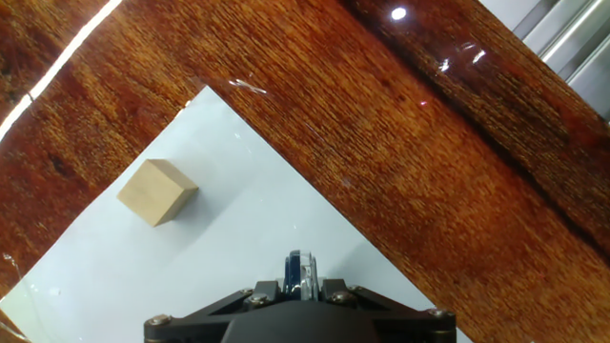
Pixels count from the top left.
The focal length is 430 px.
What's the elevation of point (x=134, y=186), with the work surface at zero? Its height is 3.1 centimetres.
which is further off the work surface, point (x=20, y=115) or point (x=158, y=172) Point (x=158, y=172) is higher.
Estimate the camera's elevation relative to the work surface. It's 28.6 centimetres up.
